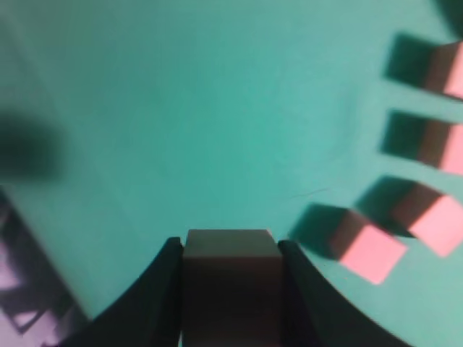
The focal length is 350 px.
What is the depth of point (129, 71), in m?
0.224
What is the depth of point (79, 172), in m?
0.235
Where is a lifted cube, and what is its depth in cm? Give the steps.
Pixel: (230, 278)
Opposite edges: (181, 288), (282, 288)
Size in the image = 282 - 181 = 101 px
Physical size ≈ 3.0 cm
Distance from the camera = focal length * physical size / size in the image = 350 * 3.0 / 101 = 10.4 cm
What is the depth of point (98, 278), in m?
0.253
